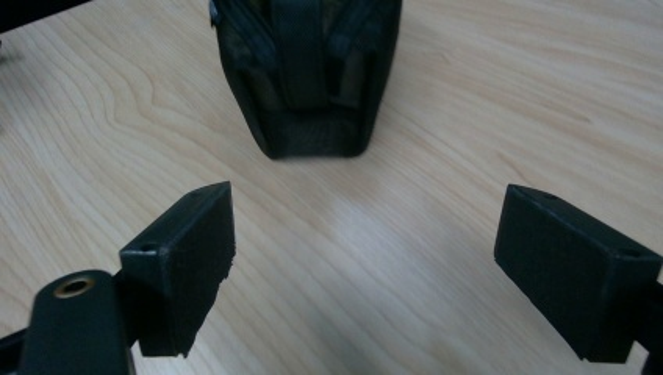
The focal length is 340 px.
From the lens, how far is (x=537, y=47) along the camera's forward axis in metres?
0.241

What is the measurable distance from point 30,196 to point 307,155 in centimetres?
15.1

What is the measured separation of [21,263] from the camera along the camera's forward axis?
6.20 inches

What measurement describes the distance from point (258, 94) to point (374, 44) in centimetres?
5.5

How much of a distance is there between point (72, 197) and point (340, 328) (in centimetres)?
15.8

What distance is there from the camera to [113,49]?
0.274 meters

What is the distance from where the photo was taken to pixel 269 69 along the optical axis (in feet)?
0.472

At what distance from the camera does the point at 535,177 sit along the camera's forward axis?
171mm

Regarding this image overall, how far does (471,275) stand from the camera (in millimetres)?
142

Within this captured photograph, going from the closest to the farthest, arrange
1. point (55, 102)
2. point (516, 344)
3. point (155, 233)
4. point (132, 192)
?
point (155, 233) < point (516, 344) < point (132, 192) < point (55, 102)

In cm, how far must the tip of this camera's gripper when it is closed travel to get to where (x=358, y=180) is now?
6.5

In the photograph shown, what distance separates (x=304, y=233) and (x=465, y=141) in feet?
0.340

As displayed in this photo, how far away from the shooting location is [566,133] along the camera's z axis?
18.8cm

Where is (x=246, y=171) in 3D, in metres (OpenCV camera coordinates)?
(-0.046, -0.009, 0.184)

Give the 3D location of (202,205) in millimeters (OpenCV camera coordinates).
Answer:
(-30, 4, 80)

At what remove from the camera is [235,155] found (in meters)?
0.192

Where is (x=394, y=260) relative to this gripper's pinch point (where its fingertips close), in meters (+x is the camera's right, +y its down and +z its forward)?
(0.019, 0.025, 0.036)

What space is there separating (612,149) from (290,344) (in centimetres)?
19.1

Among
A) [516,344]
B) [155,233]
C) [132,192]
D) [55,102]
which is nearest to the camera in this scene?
[155,233]

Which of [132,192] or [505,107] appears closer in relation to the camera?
[132,192]

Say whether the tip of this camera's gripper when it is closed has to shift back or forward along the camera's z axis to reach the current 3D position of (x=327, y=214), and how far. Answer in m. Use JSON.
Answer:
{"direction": "forward", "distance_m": 0.052}

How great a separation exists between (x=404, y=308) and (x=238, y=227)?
0.084 m

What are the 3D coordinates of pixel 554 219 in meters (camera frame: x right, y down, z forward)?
(0.050, 0.007, 0.075)

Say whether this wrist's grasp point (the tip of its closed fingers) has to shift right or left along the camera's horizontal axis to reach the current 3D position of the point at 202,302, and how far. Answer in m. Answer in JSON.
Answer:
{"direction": "left", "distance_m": 0.038}

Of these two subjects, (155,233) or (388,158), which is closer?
(155,233)

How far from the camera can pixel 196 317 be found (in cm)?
7.4

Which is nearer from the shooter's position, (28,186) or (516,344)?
(516,344)
